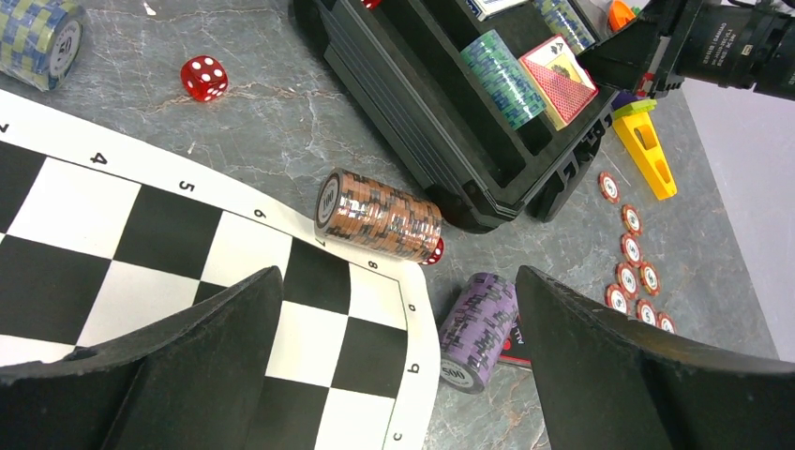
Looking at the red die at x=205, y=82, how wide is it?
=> Something like 23 millimeters.
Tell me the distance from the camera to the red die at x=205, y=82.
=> It's about 211 millimeters away.
